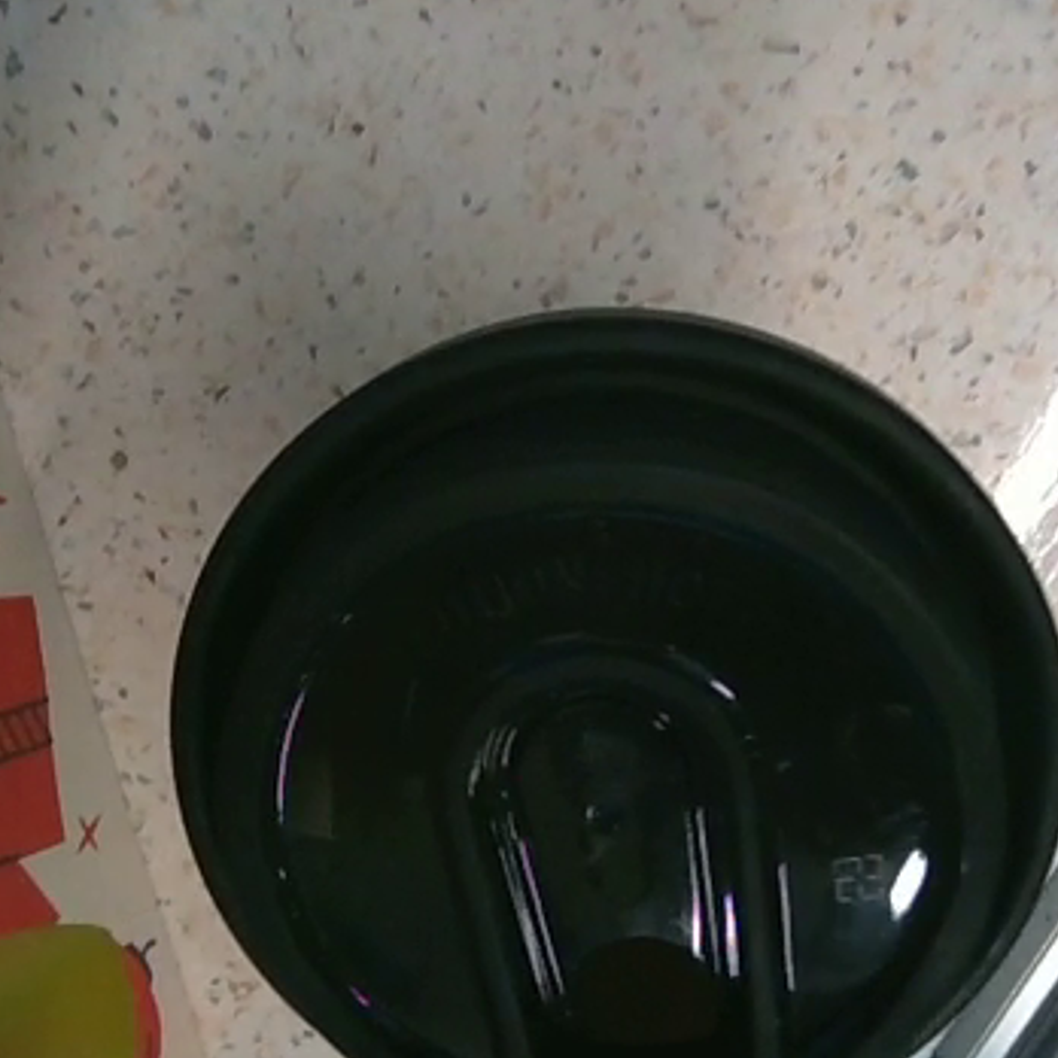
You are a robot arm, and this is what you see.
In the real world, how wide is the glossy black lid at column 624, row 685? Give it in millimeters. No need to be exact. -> Close to 82 millimetres.
